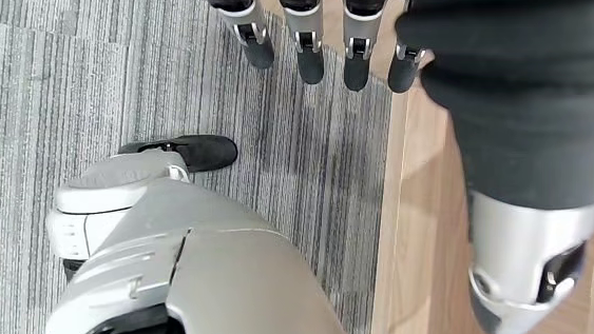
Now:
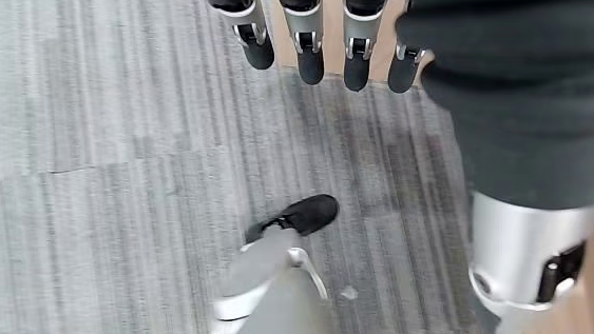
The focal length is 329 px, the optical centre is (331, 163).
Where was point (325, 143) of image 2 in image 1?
[241, 84]
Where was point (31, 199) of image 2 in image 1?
out of view
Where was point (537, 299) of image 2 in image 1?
on the gripper
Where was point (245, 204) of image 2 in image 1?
[128, 118]
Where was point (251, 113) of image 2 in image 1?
[165, 19]
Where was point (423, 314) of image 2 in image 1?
hidden
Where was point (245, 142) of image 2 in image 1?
[148, 50]
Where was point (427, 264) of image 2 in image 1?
[309, 232]
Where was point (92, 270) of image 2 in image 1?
out of view
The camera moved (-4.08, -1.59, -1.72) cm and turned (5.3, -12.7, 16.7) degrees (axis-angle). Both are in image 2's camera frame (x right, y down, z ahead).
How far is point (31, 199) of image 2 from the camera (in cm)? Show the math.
Match in image 1: out of view, so can't triangulate
Depth ≈ 55.4 cm
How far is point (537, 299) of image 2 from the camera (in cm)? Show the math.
Match in image 1: it moves with the camera, so can't triangulate
Depth ≈ 15.9 cm
